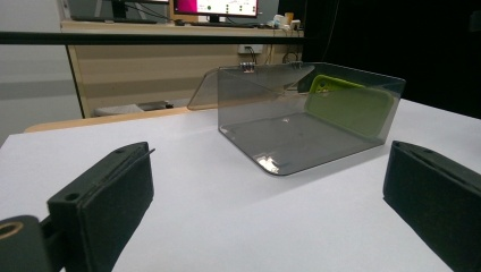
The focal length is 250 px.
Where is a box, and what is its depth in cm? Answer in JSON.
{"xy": [283, 147], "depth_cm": 26.8}
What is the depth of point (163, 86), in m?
1.438
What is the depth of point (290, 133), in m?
0.262
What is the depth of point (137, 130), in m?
0.381
